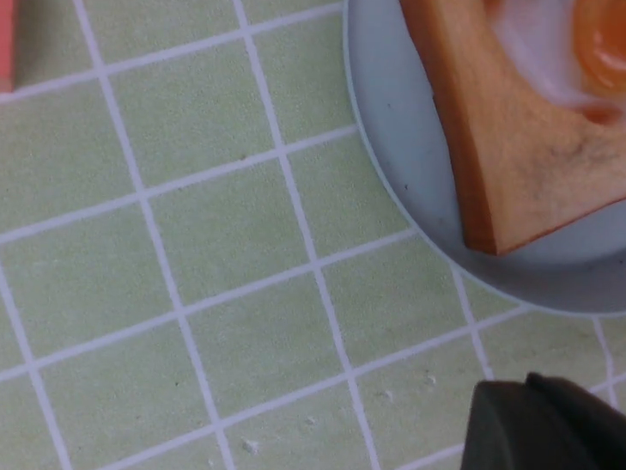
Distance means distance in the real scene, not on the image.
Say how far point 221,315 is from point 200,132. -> 5.9 centimeters
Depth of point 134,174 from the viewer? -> 23.7 centimeters
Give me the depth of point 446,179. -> 27.2 centimeters
